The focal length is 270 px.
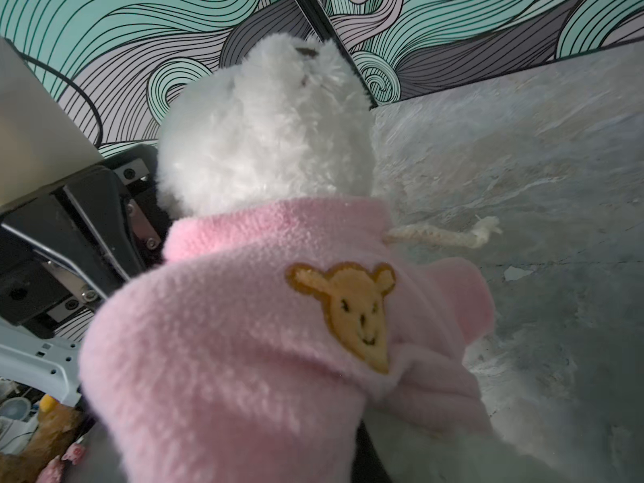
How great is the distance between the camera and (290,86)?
8.8 cm

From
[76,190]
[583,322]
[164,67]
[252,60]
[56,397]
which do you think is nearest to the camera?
[252,60]

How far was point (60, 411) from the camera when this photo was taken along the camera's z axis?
669mm

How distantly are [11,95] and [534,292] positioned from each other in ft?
1.129

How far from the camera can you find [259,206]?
7.9 cm

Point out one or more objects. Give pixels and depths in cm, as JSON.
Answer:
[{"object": "teddy bear", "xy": [265, 125], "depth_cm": 8.7}]

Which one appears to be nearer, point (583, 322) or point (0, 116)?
point (0, 116)

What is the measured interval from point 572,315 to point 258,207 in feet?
0.824

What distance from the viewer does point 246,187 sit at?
0.287 ft

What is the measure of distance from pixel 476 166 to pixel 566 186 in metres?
0.107

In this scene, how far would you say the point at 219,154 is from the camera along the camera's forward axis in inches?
3.56

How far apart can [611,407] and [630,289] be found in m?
0.080

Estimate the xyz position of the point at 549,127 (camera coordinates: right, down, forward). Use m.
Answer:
(0.269, -0.127, 0.332)

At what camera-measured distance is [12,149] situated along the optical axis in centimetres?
11.4

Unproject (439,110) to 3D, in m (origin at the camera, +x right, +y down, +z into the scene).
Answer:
(0.220, -0.233, 0.519)

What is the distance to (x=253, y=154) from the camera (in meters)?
0.088

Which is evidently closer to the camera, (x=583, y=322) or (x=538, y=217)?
(x=583, y=322)

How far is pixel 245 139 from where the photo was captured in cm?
8.9
